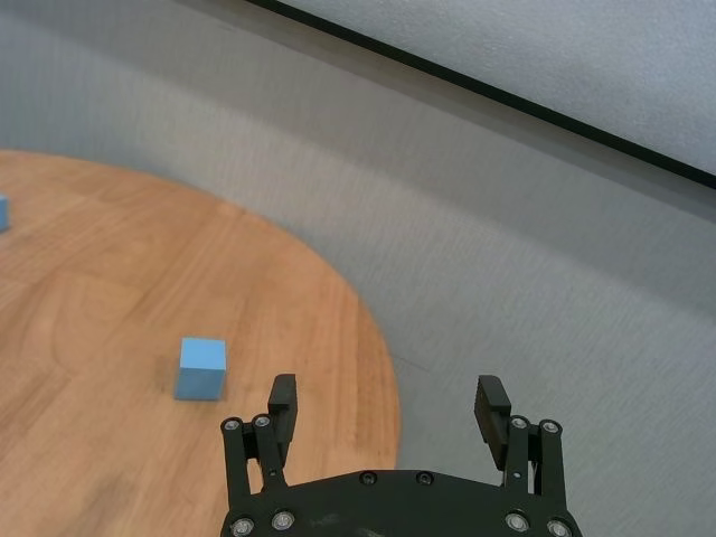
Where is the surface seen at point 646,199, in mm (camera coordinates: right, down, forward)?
(305, -75, 462)

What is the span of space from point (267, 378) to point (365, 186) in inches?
11.07

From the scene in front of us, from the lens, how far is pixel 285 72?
0.511m

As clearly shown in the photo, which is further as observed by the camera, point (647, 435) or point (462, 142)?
point (647, 435)

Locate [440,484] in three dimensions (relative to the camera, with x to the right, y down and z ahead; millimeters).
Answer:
(20, 53, 109)

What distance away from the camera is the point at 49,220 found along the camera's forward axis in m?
0.426

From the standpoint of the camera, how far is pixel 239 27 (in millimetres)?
504

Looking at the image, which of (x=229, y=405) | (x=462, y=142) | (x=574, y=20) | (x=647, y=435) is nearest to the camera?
(x=229, y=405)

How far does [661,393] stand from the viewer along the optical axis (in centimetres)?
54.0

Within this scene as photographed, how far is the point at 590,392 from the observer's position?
56.5 cm

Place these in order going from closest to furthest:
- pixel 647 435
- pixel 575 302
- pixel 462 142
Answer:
pixel 462 142
pixel 575 302
pixel 647 435

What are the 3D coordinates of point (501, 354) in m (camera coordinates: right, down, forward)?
(0.189, 0.109, 0.579)

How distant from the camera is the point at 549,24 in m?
0.409

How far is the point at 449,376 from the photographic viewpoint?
2.012 ft

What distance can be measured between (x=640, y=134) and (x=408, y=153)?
0.762ft

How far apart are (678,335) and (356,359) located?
388mm

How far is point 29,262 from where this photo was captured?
0.367 m

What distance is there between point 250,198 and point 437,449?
46.0 cm

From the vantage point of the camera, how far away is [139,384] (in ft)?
0.990

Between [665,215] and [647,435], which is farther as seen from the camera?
[647,435]

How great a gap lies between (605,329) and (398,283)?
25.6 centimetres

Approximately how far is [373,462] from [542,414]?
1.241ft
